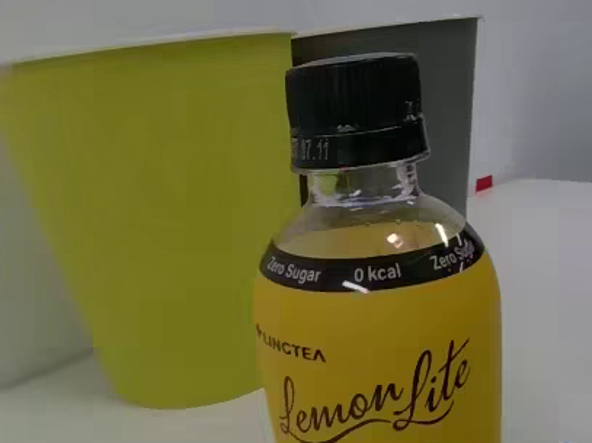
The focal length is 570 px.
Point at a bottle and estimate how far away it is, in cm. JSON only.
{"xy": [378, 419], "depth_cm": 12.6}
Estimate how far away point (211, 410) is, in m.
0.39
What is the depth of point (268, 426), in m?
0.36
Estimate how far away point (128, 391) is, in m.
0.40
